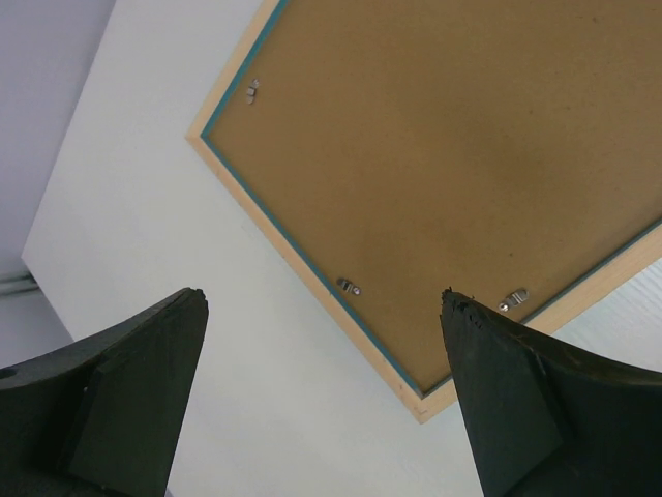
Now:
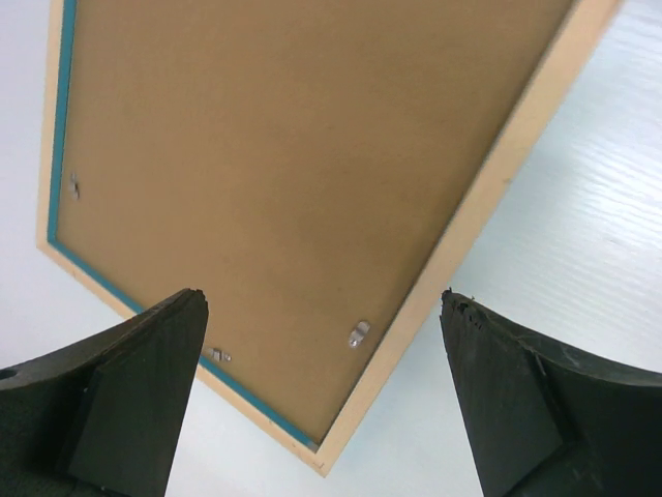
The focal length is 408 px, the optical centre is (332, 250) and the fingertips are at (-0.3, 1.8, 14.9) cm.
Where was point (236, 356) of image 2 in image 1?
[365, 292]
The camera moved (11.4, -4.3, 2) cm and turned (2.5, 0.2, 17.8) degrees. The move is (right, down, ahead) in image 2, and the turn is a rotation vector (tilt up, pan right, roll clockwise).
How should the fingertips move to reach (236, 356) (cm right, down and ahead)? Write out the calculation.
In image 1: (365, 292)
Lens distortion: small
Corrected for the turn = (365, 292) rotated by (-2.5, -0.2, -17.8) degrees = (378, 298)
Shift in x = 378 - 236 = 142 px
Pixels from centre = 378 - 332 = 46 px
Depth = (focal length · move right - pixels from centre · move ahead) / shift = (408 · 11.4 - 46 · 2) / 142 = (4651.2 - 92) / 142 = 4559.2 / 142 = 32.1 cm
Right of the camera = (x - centre x) · depth / focal length = (236 - 332) · 32.1 / 408 = -7.6 cm
Down from the camera = (y - centre y) · depth / focal length = (356 - 250) · 32.1 / 408 = 8.3 cm
Offset = (right, down, depth) - fingertips = (-7.6, 8.3, 32.1) - (-0.3, 1.8, 14.9) = (-7.3, 6.5, 17.2) cm
Between the fingers? no
